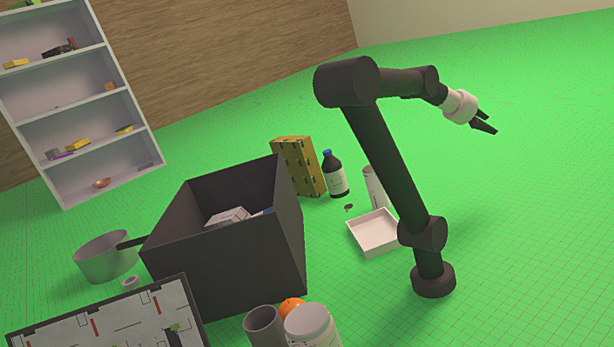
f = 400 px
When the box at pixel (300, 164) and the jar at pixel (316, 345) are compared by distance to the camera, the closer is the jar.
The distance from the camera to the pot at pixel (110, 259) is 49.2 in.
The depth at the can at pixel (375, 190) is 43.4 in.
